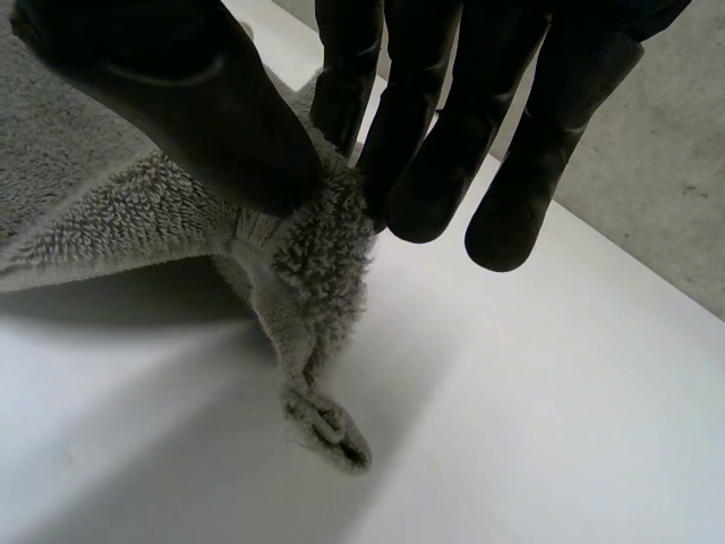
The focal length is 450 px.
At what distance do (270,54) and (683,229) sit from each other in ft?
1.92

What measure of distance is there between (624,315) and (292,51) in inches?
21.34

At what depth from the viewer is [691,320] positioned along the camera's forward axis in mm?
538

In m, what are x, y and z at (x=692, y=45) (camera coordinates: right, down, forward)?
(0.388, -0.258, 0.513)

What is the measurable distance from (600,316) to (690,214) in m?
0.24

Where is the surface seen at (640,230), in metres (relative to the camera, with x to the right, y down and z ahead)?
(0.382, -0.051, 0.599)

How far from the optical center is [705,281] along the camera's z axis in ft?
1.90

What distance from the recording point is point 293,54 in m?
0.62

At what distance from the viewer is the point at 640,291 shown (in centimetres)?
53.6

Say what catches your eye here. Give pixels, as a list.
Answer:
- towel (307,261)

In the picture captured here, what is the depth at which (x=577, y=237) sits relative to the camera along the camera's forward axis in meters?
0.57

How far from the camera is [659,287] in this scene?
56.5cm

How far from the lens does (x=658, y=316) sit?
506mm

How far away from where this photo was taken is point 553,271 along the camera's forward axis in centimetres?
48.0

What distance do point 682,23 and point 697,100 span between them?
89 mm
